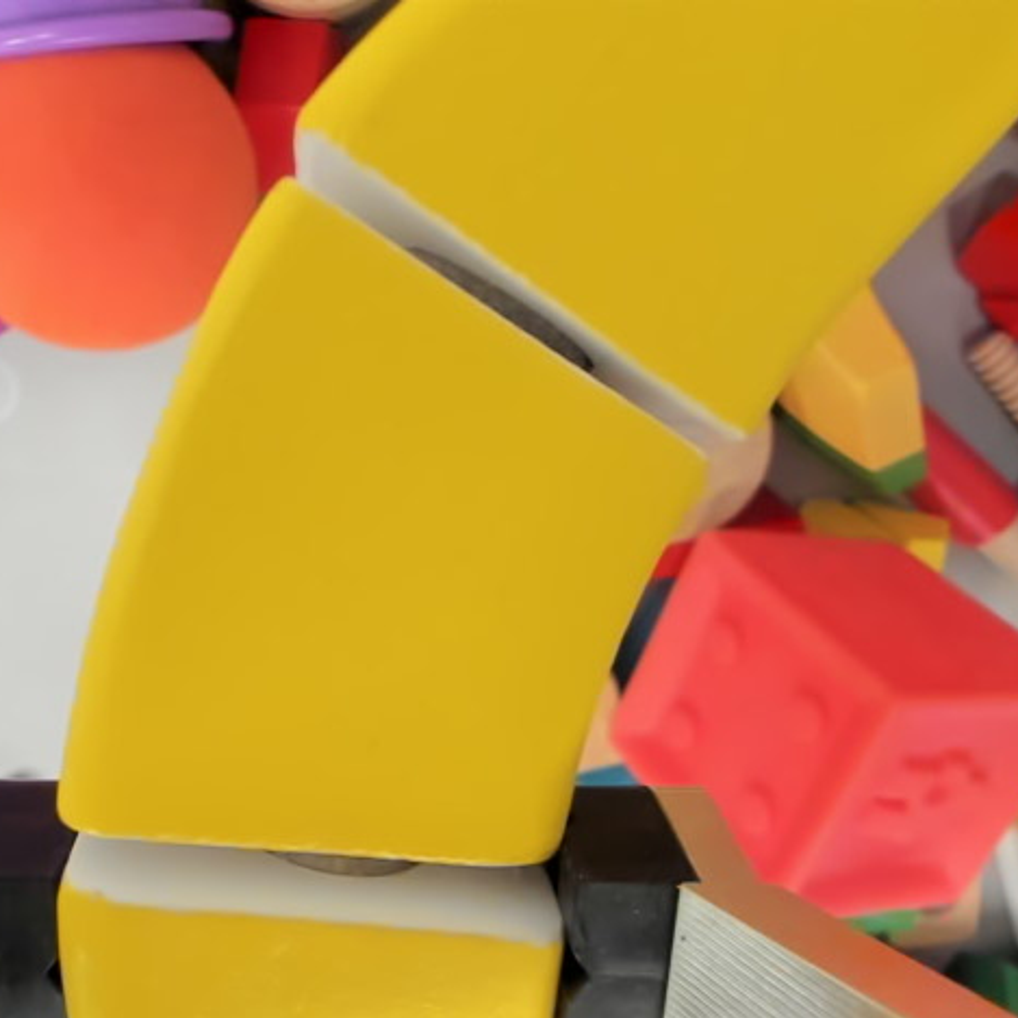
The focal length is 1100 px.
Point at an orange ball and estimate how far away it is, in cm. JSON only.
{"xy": [85, 194], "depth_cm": 18.0}
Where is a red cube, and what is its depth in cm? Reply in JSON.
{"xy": [838, 708], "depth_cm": 19.1}
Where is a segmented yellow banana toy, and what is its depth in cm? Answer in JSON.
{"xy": [391, 545], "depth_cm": 8.5}
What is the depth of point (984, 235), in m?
0.242
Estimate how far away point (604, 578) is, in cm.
8.8
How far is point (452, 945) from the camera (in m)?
0.094
